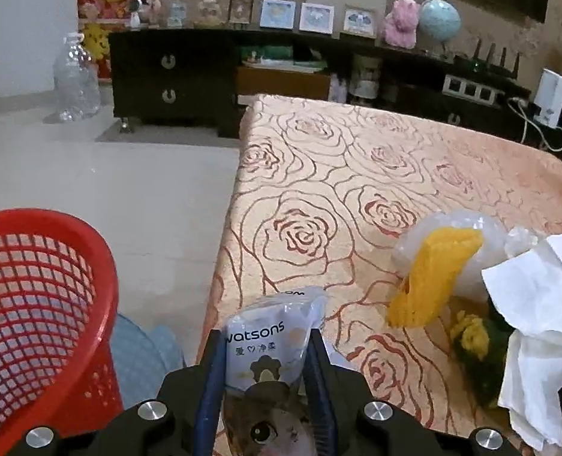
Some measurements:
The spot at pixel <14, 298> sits 0.2 meters from the camera.
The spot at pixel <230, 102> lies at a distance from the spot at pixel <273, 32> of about 0.3 meters.
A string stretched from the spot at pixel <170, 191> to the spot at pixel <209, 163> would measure 0.2 meters.
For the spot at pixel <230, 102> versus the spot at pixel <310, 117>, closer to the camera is the spot at pixel <310, 117>.
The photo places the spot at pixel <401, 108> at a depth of 1.3 meters.
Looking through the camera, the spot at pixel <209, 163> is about 1.3 meters away.
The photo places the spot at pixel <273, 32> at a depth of 1.2 meters.
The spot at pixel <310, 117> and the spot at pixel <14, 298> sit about 0.5 meters from each other.
